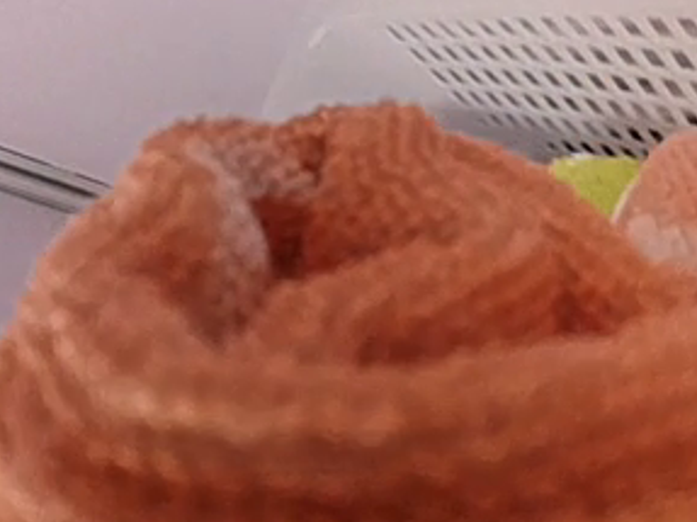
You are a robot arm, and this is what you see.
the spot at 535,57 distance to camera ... 260 millimetres
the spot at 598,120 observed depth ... 270 millimetres
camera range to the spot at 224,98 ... 476 millimetres
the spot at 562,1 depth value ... 223 millimetres
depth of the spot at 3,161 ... 666 millimetres
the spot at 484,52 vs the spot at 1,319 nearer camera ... The spot at 484,52
